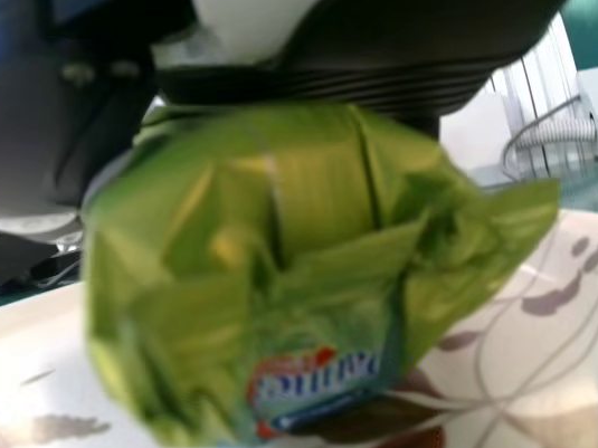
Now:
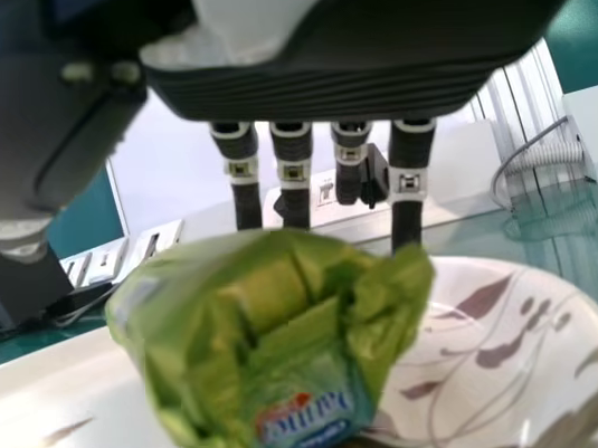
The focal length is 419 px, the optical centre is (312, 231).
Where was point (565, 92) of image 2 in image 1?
[579, 70]
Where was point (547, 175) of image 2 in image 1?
[556, 154]
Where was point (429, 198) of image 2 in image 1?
hidden
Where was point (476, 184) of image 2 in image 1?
[486, 156]
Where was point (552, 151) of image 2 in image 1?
[564, 128]
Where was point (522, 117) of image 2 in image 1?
[534, 93]
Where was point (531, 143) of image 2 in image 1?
[542, 119]
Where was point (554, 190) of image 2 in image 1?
[563, 168]
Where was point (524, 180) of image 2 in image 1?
[533, 157]
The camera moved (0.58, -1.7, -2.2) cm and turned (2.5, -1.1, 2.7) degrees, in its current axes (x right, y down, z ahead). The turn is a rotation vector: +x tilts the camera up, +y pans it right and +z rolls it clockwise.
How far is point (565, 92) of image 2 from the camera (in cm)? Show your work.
Match in image 1: (579, 70)
Lens distortion: too large to triangulate
Depth by eye ≈ 43.4 cm
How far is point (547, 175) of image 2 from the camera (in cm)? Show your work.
Match in image 1: (556, 154)
Lens distortion: too large to triangulate
Depth by eye ≈ 43.9 cm
